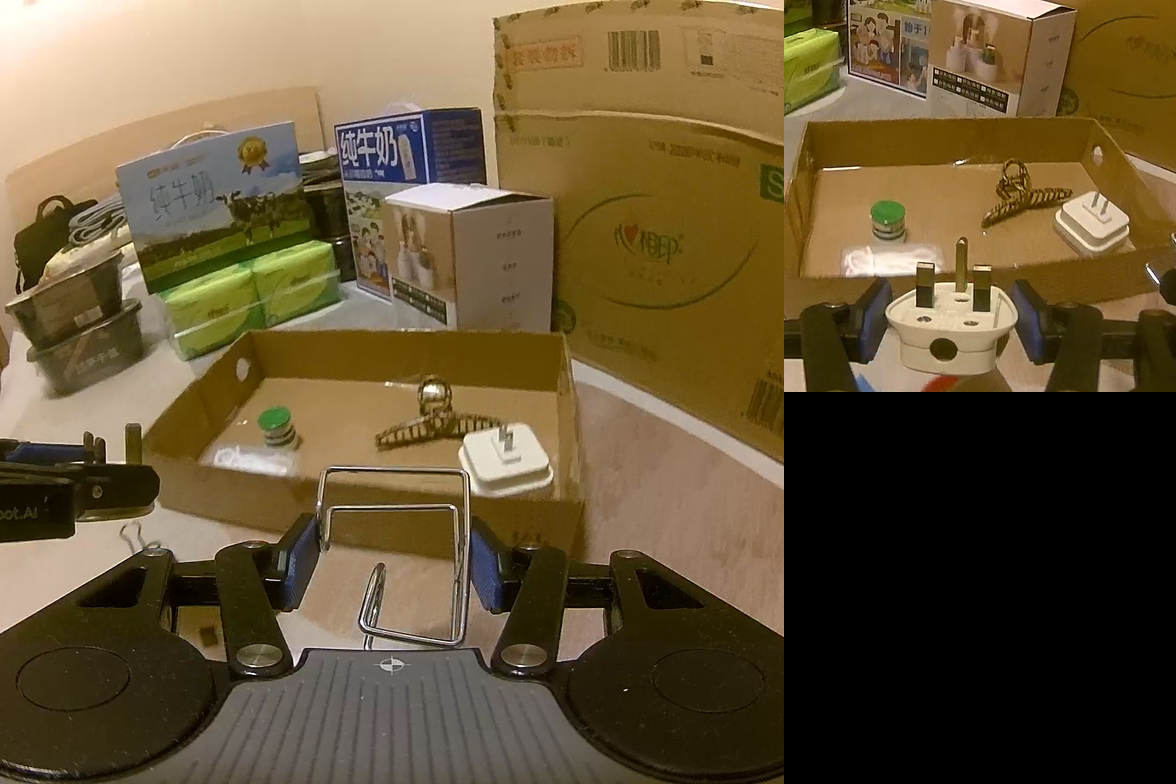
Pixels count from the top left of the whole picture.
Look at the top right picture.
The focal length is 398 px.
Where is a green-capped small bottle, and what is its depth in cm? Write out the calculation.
Position in the image: (887, 221)
Opposite edges: (887, 200), (888, 240)
Size in pixels = √((888 − 887)² + (240 − 200)²) = 40 px
True size ≈ 3.6 cm
Distance from the camera = focal length × true size ÷ size in pixels = 398 × 3.6 ÷ 40 = 35.8 cm
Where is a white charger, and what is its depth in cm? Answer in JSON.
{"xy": [1091, 226], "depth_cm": 35.4}
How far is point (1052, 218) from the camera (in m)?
0.40
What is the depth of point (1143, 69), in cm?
45.2
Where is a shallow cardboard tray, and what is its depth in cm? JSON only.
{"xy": [1062, 285], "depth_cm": 28.8}
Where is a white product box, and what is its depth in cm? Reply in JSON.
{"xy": [1000, 53], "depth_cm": 40.7}
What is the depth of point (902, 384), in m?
0.25
